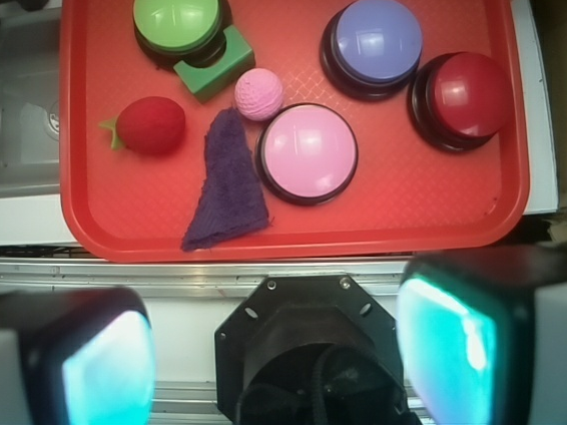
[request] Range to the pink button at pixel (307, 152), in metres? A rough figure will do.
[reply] approximately 0.26 metres
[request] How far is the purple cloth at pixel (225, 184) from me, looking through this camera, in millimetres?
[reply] approximately 276 millimetres
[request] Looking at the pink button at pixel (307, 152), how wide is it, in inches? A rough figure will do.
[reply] approximately 3 inches
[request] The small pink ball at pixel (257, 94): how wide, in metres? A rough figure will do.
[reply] approximately 0.04 metres
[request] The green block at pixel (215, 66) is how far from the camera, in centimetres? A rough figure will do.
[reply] approximately 26 centimetres
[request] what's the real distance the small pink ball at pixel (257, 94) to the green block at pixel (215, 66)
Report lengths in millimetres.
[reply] approximately 41 millimetres
